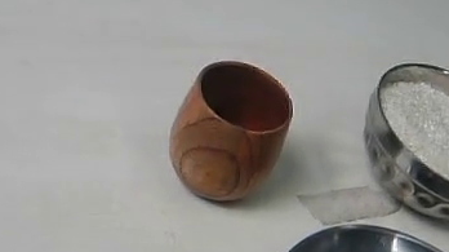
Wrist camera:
If the robot picked up the bowl at (414, 180), it would carry it to the cup by moving it to the left in the frame.
Sliding the bowl at (414, 180) over to the cup would move it in the image in this vertical direction: up.
